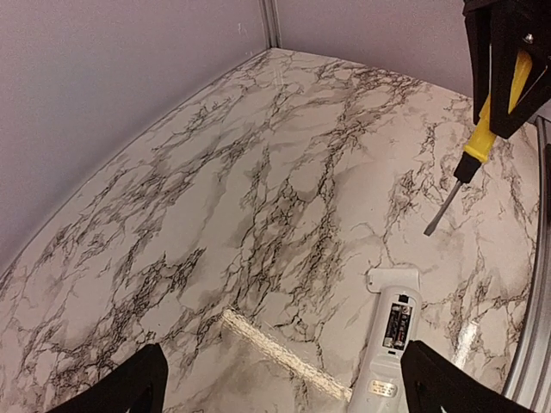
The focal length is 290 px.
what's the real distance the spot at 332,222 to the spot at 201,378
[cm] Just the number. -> 23
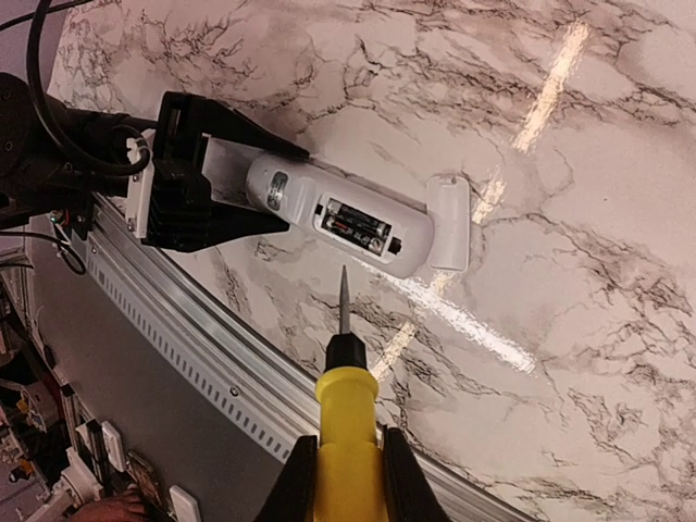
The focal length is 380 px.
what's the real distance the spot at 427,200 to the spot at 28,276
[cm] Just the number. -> 84
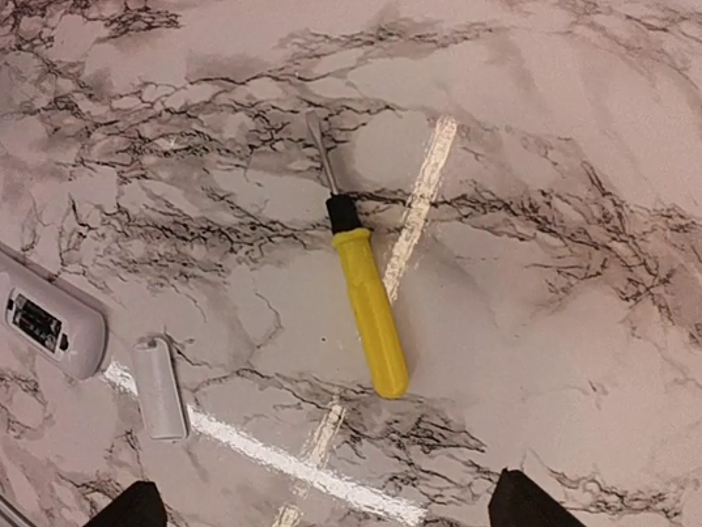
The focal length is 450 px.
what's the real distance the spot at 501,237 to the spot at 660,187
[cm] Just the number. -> 10
